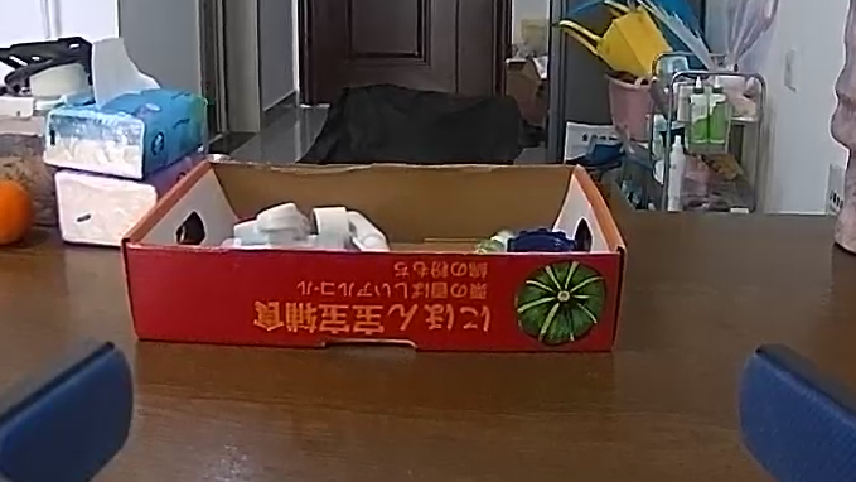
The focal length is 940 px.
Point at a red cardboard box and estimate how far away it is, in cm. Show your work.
Location: (375, 309)
Edge pixels: (121, 253), (625, 260)
Size in pixels = √((625 - 121)² + (260 - 253)²) = 504 px
True size ≈ 32.6 cm
Depth = focal length · true size / size in pixels = 940 · 32.6 / 504 = 60.8 cm
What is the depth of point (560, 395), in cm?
54.5
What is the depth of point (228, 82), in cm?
425.6
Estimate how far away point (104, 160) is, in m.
0.77
